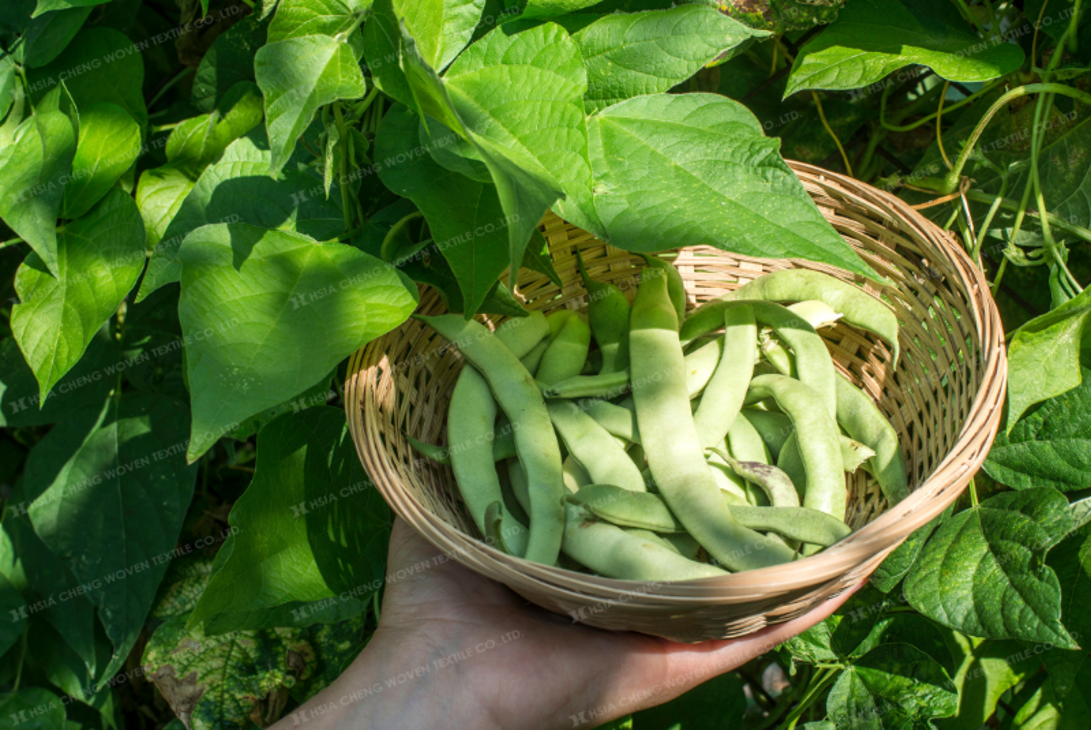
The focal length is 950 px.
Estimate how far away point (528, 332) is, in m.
0.403
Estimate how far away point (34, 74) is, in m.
0.412
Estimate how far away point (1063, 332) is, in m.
0.346
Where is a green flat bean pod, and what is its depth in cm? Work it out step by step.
Location: (681, 437)
Opposite edges: (643, 276), (733, 568)
Size in pixels = sqrt((733 - 643)**2 + (568 - 276)**2) = 306 px
True size ~ 11.6 cm
Distance = focal length * true size / size in pixels = 950 * 11.6 / 306 = 36.0 cm
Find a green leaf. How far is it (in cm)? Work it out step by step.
Location: (703, 182)
Opposite edges: (591, 135), (874, 274)
Size in pixels = sqrt((874 - 591)**2 + (274 - 135)**2) = 315 px
True size ~ 10.4 cm
Distance = focal length * true size / size in pixels = 950 * 10.4 / 315 = 31.4 cm
